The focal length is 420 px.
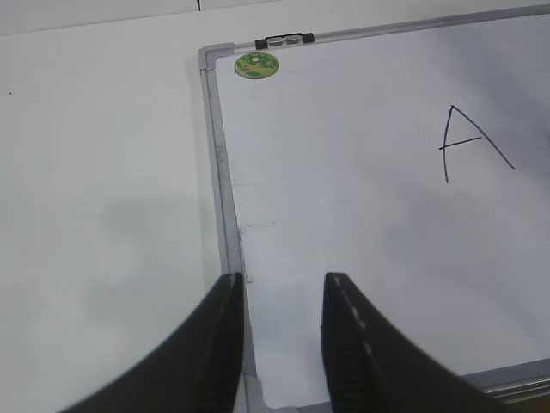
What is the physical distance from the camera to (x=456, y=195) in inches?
14.68

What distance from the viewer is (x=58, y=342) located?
313 mm

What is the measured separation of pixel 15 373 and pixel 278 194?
0.787ft

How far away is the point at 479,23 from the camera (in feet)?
1.74

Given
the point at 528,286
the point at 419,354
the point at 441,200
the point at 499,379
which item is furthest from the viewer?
the point at 441,200

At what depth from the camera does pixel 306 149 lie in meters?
0.42

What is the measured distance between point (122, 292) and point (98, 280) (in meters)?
0.03

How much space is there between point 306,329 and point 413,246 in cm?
11.2

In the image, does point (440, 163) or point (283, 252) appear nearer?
point (283, 252)

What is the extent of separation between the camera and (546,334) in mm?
295

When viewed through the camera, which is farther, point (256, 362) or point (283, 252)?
point (283, 252)

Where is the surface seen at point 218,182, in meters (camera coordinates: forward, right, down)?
(0.395, -0.053, -0.009)

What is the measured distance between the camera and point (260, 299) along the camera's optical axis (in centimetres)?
32.1

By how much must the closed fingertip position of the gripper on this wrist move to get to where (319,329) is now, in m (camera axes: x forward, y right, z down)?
(0.184, 0.029, 0.066)

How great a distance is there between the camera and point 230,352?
0.10 metres

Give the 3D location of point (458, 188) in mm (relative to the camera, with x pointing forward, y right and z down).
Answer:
(378, 163, -4)

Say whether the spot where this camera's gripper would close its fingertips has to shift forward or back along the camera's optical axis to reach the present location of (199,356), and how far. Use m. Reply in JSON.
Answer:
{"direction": "back", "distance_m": 0.044}

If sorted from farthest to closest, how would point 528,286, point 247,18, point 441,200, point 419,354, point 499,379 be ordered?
point 247,18
point 441,200
point 528,286
point 499,379
point 419,354

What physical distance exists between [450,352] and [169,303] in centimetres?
20.6

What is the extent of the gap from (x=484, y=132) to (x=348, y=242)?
18.9cm

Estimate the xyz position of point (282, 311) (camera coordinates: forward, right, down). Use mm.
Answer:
(315, 5, 88)

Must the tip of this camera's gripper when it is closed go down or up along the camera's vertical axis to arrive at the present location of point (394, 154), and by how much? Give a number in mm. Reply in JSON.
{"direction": "up", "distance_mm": 68}

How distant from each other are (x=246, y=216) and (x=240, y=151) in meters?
0.08

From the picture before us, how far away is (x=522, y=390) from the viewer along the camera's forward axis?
0.885 feet

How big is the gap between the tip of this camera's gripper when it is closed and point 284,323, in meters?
0.20

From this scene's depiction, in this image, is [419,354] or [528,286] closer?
[419,354]

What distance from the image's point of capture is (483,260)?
333mm
